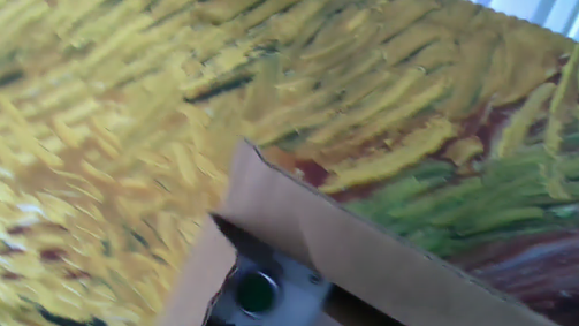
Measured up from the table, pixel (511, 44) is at 0.000 meters.
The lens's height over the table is 0.403 meters.
